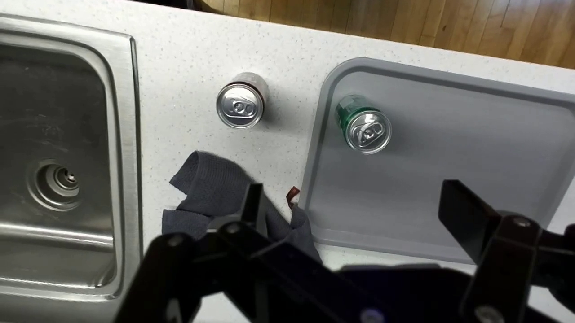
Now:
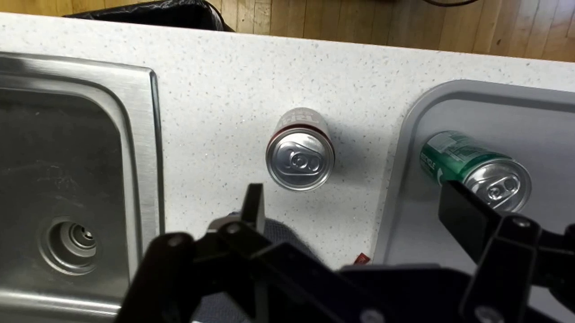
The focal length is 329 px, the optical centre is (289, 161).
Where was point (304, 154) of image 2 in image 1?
[243, 102]
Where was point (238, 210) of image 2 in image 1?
[199, 151]
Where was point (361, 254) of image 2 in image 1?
[293, 187]
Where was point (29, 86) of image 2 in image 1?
[28, 44]
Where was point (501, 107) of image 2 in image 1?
[392, 79]
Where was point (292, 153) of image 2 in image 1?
[234, 101]
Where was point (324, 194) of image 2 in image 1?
[266, 139]
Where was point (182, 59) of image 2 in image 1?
[156, 29]
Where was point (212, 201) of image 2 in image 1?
[179, 143]
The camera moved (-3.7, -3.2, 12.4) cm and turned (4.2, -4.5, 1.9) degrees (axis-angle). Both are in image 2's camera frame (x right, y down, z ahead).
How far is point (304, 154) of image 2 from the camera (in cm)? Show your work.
Same point in image 1: (243, 102)
Lens distortion: small
With the camera's turn undone = (243, 102) rotated by (-4.2, 4.5, -1.9) degrees = (268, 128)
Parallax in x = 268 - 304 = -36 px
Pixels from centre = 268 - 289 = -21 px
Depth = (focal length × move right - pixels from centre × move ahead) / parallax = (329 × (-3.7) - (-21) × 12.4) / (-36) = (-1217.3 - (-260.4)) / (-36) = -956.9 / (-36) = 26.6 cm
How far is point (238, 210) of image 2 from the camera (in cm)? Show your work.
Same point in image 1: (199, 151)
Lens distortion: small
With the camera's turn undone = (199, 151) rotated by (-4.2, 4.5, -1.9) degrees = (226, 178)
Parallax in y = 178 - 210 = -32 px
Pixels from centre = 178 - 161 = 17 px
Depth = (focal length × move down - pixels from centre × move ahead) / parallax = (329 × (-3.2) - 17 × 12.4) / (-32) = (-1052.8 - 210.8) / (-32) = -1263.6 / (-32) = 39.5 cm
